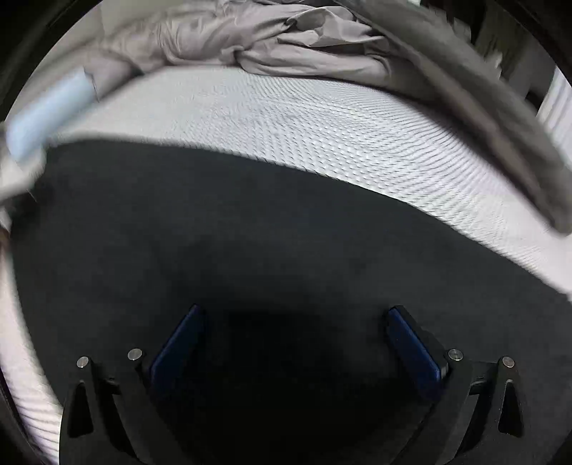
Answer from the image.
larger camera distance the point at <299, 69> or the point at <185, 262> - The point at <299, 69>
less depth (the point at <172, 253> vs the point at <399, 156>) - The point at <172, 253>
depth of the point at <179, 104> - 26.6 centimeters
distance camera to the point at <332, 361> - 10.6 centimeters
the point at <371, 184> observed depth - 19.0 centimeters
